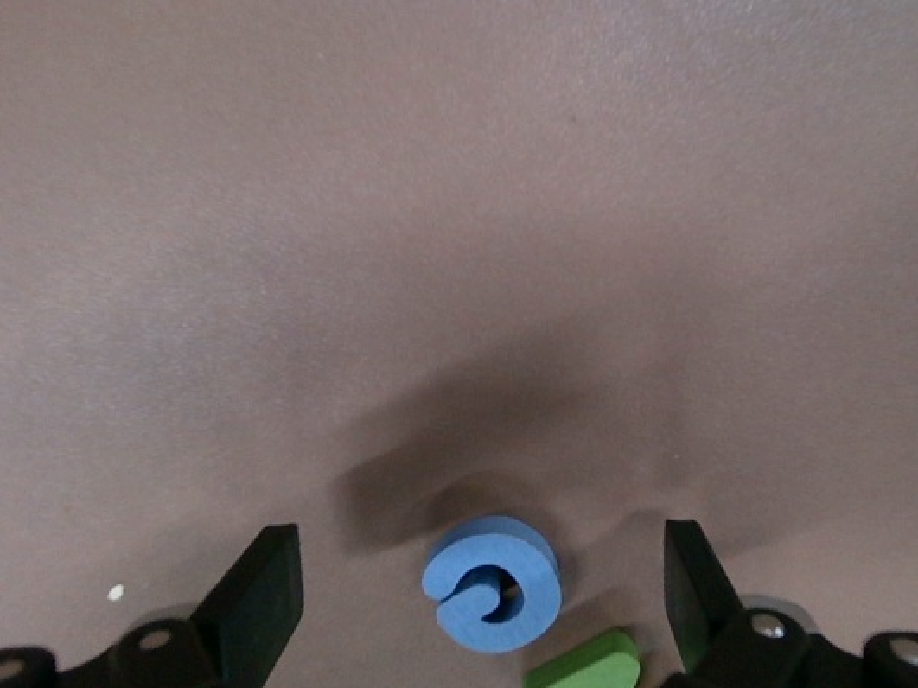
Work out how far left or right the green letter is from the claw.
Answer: Right: 1.0 inches
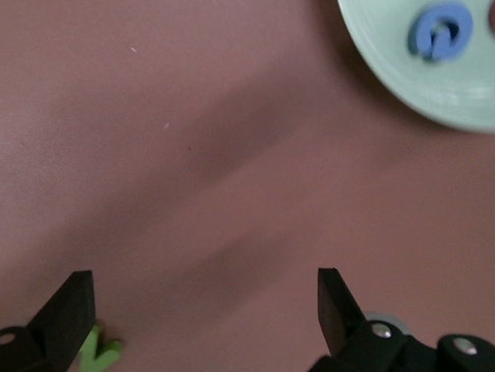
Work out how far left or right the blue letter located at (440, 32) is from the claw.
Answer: Right: 5.0 inches
